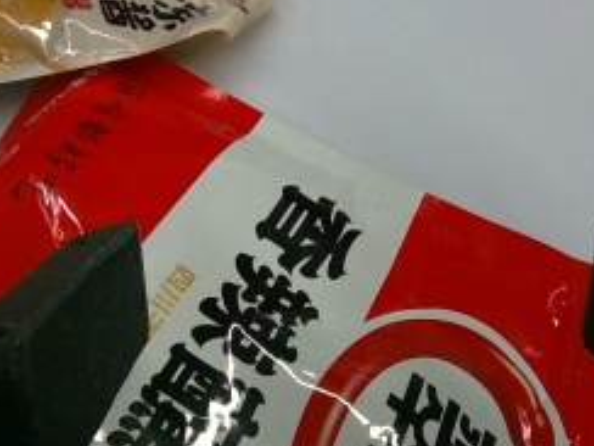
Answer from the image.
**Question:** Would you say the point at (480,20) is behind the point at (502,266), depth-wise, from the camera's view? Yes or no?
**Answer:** Yes

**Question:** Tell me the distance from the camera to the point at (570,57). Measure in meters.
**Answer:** 0.213 metres

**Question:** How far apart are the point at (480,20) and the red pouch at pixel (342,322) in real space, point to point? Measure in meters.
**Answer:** 0.152 metres

